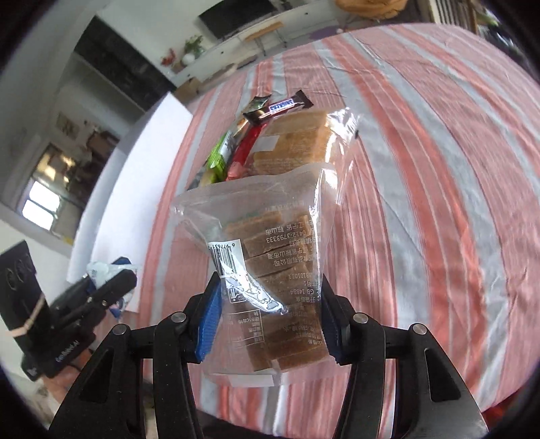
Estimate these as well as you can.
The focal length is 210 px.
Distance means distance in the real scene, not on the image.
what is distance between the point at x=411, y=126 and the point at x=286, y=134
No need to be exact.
14 cm
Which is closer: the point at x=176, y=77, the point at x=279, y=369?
The point at x=279, y=369
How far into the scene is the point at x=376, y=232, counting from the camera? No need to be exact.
15 cm
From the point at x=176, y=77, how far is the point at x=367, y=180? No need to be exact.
323 cm
